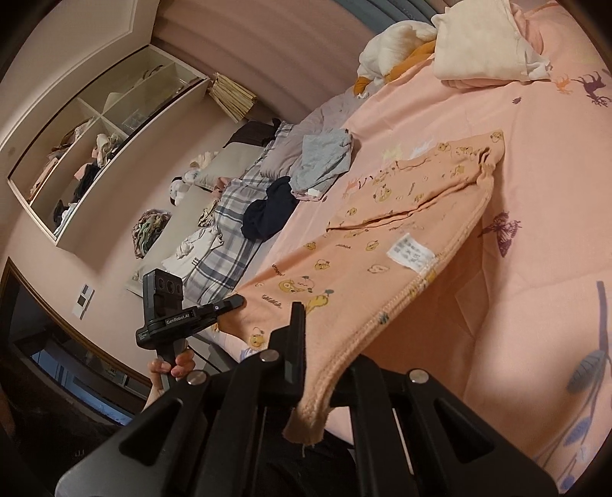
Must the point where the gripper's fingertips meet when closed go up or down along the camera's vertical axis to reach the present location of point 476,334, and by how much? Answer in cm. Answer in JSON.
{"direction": "down", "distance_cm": 4.0}

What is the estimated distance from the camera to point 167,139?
134.7cm

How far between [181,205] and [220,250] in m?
0.561

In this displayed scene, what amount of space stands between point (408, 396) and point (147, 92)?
2.002 meters

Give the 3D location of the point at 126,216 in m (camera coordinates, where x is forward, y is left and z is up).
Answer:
(1.165, 1.164, 0.219)

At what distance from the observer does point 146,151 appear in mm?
1247

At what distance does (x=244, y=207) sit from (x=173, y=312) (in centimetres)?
78.6

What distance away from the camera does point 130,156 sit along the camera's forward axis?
1079 millimetres

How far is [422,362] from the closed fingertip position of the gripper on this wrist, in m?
0.141

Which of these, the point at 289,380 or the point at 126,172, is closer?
the point at 289,380

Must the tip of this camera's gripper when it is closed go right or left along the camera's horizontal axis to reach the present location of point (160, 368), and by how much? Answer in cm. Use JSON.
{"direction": "left", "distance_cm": 21.6}

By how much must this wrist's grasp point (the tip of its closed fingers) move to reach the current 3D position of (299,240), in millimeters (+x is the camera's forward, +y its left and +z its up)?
(536, 24, 64)

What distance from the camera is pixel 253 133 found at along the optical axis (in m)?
1.462

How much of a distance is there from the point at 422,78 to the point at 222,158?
1285 mm

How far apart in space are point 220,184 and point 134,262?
72.8 cm

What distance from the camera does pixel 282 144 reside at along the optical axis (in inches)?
42.98

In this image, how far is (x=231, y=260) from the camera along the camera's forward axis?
94.1 cm

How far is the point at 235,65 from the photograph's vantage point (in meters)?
1.277

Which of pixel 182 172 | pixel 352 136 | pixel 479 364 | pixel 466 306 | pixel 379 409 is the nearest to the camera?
pixel 379 409

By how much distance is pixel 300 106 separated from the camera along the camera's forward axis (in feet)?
4.858

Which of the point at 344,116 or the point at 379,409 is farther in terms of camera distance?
the point at 344,116

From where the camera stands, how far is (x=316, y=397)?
65 millimetres

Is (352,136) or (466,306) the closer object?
(466,306)

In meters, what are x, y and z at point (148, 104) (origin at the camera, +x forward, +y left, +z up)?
(1.123, 1.117, 1.027)

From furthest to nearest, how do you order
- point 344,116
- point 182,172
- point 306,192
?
1. point 182,172
2. point 344,116
3. point 306,192

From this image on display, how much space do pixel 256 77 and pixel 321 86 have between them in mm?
500

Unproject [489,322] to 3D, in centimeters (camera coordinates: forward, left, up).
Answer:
(15.7, -16.3, -6.5)
